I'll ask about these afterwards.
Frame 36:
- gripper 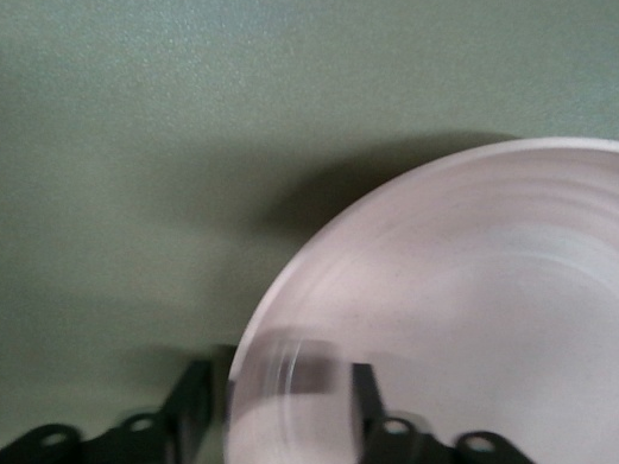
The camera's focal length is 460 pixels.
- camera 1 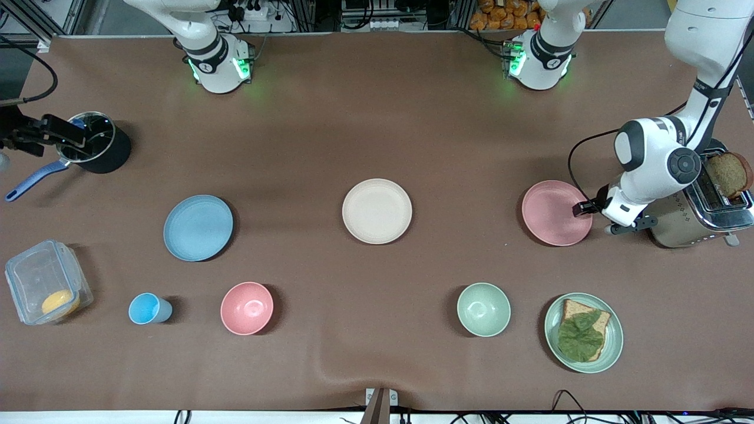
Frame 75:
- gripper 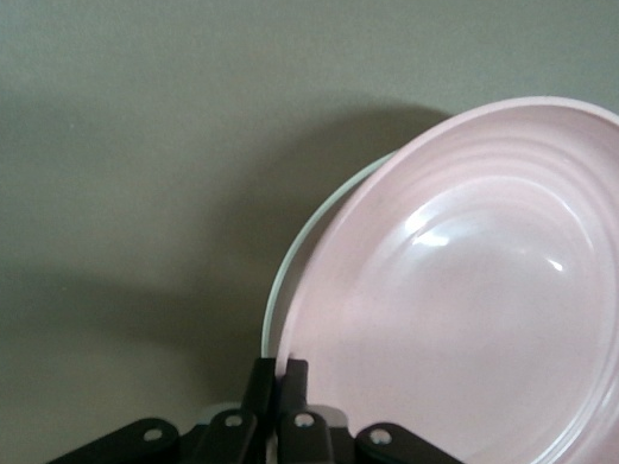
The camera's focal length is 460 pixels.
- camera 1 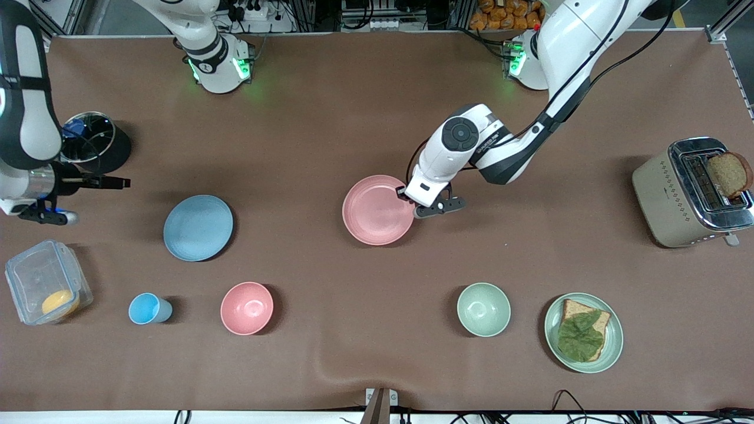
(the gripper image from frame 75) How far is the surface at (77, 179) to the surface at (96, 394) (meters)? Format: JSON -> {"value_m": 0.102}
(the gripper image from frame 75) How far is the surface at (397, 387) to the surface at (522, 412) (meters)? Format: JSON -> {"value_m": 0.062}
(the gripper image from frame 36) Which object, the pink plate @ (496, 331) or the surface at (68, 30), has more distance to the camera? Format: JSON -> {"value": "pink plate @ (496, 331)"}
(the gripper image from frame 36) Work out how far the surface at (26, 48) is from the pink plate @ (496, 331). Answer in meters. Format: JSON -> {"value_m": 0.184}
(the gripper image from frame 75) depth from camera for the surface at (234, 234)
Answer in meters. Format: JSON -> {"value_m": 0.212}
